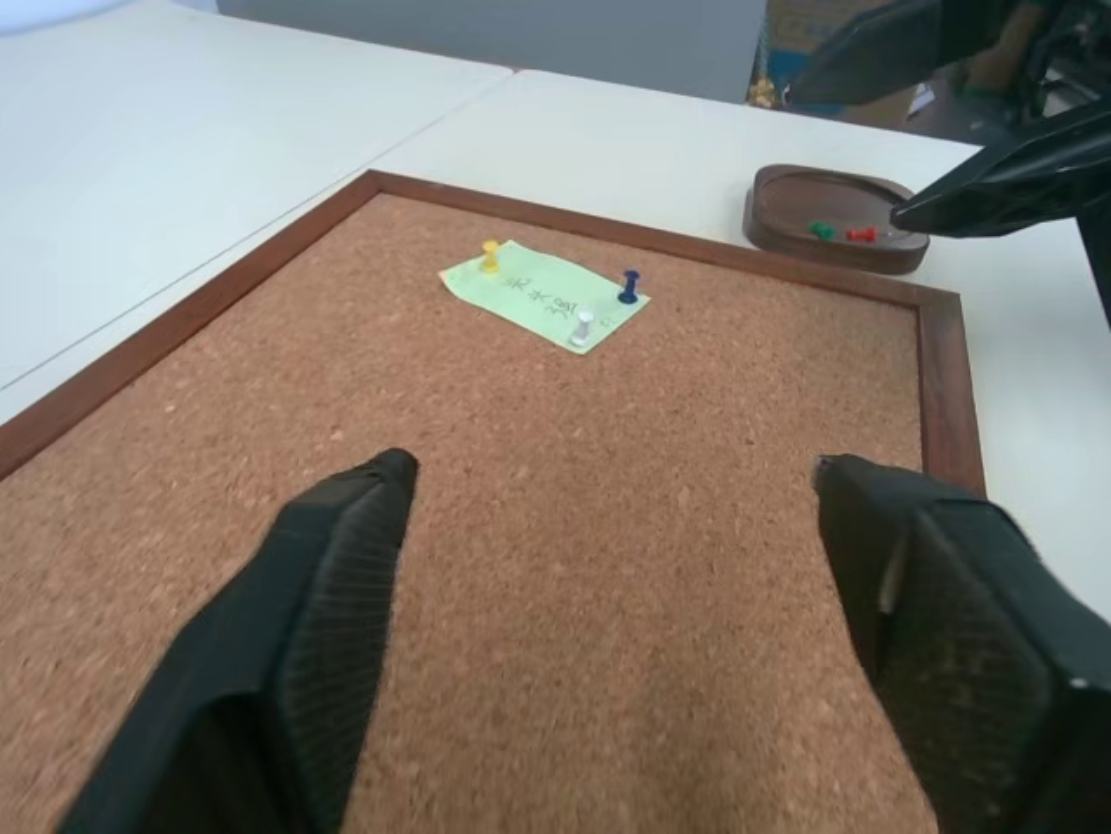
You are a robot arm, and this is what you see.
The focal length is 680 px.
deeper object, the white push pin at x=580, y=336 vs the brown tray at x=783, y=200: The brown tray.
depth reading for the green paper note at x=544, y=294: 28.1 centimeters.
